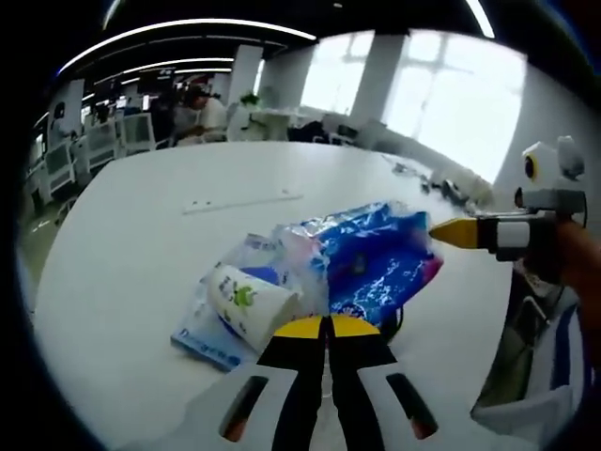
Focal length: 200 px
viewer distance to point (307, 247) (cm):
14
depth of point (238, 349) (cm):
18
distance from camera to point (349, 116) (cm):
288
3D distance between point (238, 349) and point (481, 282) (cm):
55
front-most of point (481, 282), point (409, 76):
point (481, 282)
depth order point (411, 129) vs point (299, 197) - farther:
point (411, 129)
